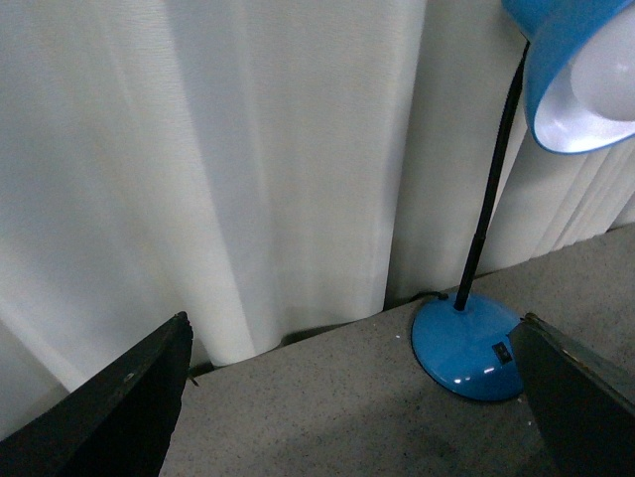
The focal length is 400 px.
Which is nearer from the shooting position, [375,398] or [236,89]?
[236,89]

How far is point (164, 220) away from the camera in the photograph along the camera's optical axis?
0.309 meters

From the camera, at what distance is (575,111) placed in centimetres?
23.2

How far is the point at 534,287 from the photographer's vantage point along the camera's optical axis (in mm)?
534

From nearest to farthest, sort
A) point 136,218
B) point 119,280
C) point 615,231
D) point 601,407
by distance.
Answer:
point 601,407 → point 136,218 → point 119,280 → point 615,231

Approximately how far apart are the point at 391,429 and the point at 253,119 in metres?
0.322

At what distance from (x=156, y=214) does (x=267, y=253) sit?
114mm

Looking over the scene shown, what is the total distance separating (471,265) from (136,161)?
33.5 cm

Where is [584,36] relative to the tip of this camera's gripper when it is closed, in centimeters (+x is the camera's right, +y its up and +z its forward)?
(11.2, 11.5, 7.6)

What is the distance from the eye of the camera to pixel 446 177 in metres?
0.411

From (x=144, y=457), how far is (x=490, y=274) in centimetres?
55.4

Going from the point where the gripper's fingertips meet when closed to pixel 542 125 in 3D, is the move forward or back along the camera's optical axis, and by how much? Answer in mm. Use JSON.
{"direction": "forward", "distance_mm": 130}

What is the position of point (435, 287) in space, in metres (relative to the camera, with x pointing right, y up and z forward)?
(0.157, -0.057, 0.525)

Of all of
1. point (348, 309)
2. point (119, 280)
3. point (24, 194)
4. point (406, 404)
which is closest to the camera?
point (24, 194)

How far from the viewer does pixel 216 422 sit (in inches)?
16.12

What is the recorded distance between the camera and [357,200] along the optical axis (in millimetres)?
372

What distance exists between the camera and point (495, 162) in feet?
1.121

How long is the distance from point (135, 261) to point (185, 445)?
0.638ft

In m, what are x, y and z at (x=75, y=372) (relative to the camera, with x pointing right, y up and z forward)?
(-0.226, -0.120, 0.368)

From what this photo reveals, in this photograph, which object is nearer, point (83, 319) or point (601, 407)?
point (601, 407)

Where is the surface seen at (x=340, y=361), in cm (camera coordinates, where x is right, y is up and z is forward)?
(2.8, -13.6, 46.2)

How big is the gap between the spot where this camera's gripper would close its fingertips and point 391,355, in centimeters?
38.8

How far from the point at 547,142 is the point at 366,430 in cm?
30.9

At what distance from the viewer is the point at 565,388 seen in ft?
0.270

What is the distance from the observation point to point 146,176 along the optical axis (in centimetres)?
28.1

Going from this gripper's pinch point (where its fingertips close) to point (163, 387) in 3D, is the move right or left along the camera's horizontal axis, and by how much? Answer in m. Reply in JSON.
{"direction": "left", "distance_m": 0.041}
